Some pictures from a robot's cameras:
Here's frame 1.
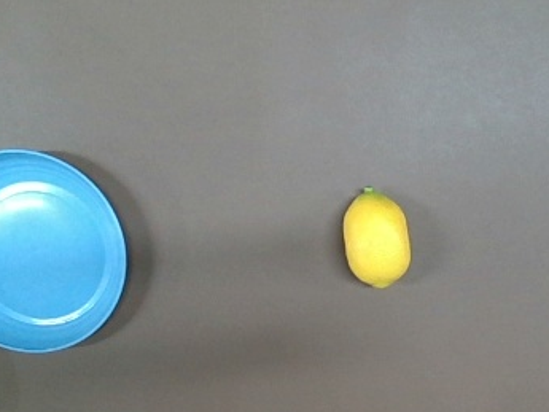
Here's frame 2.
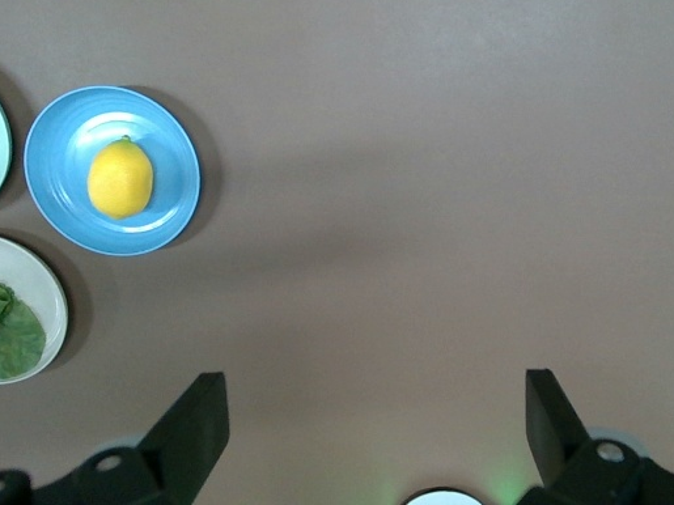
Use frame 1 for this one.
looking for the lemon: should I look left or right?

right

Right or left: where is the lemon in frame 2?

left

